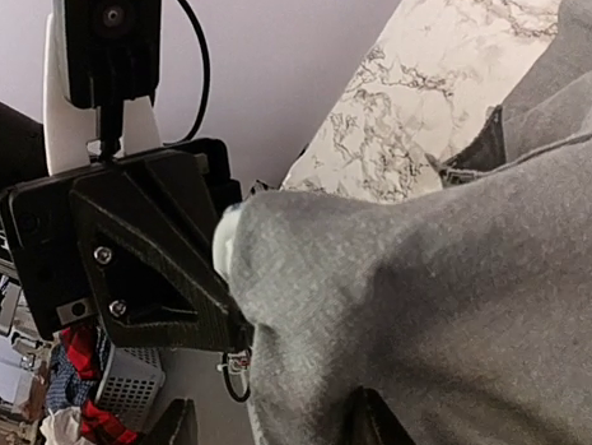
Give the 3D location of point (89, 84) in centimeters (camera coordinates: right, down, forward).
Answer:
(-7.1, -4.7, 13.4)

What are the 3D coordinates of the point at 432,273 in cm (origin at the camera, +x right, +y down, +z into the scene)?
(2.8, 1.1, 8.9)

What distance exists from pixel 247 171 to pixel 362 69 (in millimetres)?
223

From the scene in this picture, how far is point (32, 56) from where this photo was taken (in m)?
0.464

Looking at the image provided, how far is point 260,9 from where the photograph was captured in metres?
0.514

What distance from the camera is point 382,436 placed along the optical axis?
7.7cm

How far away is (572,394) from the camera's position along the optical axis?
0.094 meters

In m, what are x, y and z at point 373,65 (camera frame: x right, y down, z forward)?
(0.093, -0.181, 0.485)

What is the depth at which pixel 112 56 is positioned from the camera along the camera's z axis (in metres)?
0.134

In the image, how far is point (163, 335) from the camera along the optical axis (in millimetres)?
135

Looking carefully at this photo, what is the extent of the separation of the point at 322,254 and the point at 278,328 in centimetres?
1.8

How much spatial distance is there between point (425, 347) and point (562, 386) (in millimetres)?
42

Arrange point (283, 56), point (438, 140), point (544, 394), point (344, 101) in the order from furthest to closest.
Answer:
point (283, 56) > point (344, 101) > point (438, 140) > point (544, 394)

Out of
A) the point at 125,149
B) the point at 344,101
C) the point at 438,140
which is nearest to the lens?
the point at 125,149

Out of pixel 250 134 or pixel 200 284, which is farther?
pixel 250 134

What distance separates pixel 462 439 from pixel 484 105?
28.5 centimetres

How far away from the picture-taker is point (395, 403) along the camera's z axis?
95mm

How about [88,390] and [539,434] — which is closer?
[539,434]

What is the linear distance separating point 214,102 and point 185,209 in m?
0.461

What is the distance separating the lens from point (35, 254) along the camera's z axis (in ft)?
0.466

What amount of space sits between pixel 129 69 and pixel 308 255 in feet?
0.334

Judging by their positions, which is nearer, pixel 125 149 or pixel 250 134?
pixel 125 149

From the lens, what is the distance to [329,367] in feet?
0.275
